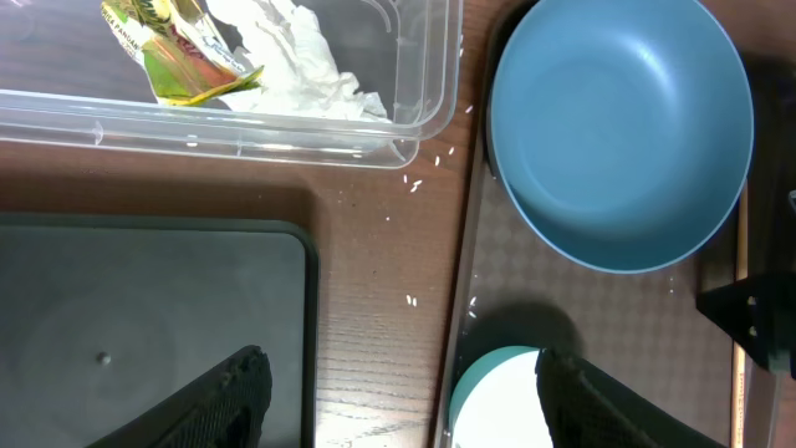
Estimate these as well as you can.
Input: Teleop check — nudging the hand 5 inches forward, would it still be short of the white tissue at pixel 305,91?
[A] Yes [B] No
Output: [A]
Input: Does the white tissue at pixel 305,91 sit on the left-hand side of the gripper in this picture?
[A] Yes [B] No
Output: [A]
